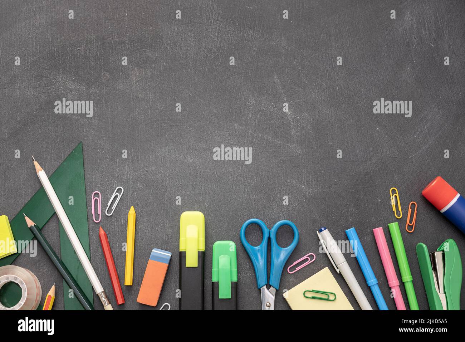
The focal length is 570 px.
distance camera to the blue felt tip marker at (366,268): 62.5 cm
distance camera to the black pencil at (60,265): 61.7 cm
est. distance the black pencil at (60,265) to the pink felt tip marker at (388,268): 36.1 cm
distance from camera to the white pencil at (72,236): 62.1 cm
